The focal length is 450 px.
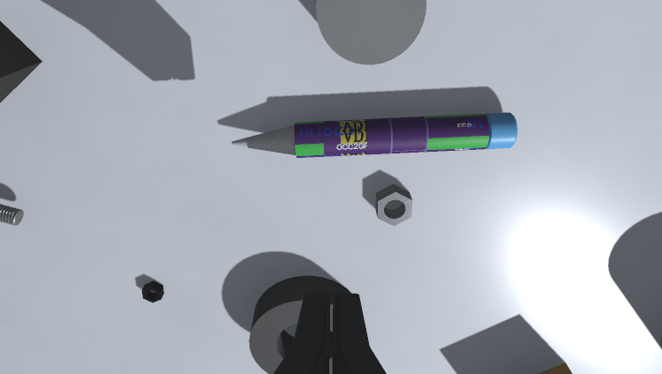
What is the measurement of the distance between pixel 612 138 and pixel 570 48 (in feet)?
0.160

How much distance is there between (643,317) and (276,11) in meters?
0.257

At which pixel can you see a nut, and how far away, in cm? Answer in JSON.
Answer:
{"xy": [396, 213], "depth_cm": 21.8}

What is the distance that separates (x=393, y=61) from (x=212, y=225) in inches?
4.58

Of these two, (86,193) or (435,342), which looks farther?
(435,342)

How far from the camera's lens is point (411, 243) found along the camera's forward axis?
0.231 metres

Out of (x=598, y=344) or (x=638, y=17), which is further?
(x=598, y=344)

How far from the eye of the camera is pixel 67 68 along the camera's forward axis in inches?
7.35

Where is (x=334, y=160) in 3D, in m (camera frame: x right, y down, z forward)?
(0.002, -0.012, 0.209)

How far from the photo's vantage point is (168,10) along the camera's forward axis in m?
0.177

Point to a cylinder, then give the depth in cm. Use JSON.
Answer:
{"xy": [371, 14], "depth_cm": 15.7}

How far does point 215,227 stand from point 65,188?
72mm

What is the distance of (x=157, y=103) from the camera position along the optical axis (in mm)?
195

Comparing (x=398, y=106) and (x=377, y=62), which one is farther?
(x=398, y=106)

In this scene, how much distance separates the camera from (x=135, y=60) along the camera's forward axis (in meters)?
0.186

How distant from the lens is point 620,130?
205 millimetres

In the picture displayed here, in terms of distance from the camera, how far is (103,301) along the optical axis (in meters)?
0.244

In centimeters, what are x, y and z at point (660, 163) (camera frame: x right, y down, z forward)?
(15.4, -1.1, 21.3)

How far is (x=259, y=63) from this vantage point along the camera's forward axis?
0.188 metres

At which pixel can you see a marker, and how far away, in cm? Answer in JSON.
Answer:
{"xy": [388, 136], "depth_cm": 18.8}
